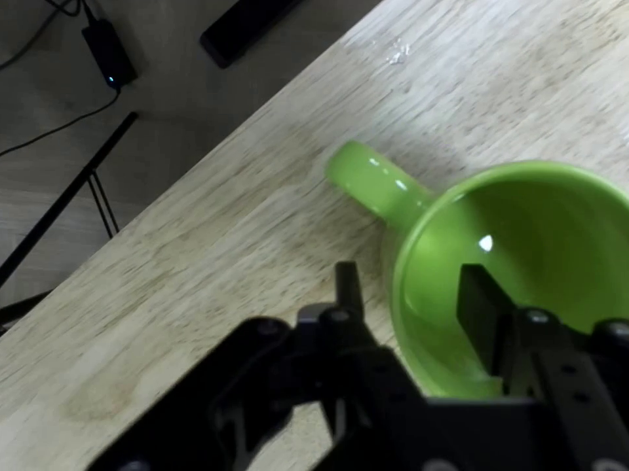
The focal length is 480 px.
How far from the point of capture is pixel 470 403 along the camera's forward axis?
9.6 cm

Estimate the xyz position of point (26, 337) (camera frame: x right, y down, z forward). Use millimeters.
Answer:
(-159, 56, 269)

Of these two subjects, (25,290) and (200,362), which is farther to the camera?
(25,290)

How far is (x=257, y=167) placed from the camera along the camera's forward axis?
0.247 metres

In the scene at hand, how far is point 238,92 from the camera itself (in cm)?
93.6

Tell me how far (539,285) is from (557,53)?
0.111m

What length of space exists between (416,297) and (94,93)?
92.9cm

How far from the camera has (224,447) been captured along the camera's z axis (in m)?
0.087

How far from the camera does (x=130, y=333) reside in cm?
26.3

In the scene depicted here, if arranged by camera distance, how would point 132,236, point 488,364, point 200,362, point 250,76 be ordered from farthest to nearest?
1. point 250,76
2. point 132,236
3. point 488,364
4. point 200,362

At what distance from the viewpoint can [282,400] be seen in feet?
0.388

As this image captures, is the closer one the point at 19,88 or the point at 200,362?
the point at 200,362

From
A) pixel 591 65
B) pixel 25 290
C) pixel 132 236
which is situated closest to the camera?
pixel 591 65

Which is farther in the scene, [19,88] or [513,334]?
[19,88]

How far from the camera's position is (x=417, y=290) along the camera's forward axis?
0.237 metres

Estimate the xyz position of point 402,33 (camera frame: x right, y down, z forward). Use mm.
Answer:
(43, -98, 233)

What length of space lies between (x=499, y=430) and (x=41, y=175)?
1.099m

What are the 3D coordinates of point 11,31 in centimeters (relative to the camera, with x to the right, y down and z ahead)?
(-59.9, -40.4, 96.6)

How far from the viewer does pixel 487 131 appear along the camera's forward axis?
234 mm

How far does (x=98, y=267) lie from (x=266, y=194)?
0.100 metres

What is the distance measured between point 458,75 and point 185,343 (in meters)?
0.197

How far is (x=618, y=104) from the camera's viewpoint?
0.745 feet

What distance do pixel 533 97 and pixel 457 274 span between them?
9.3 centimetres
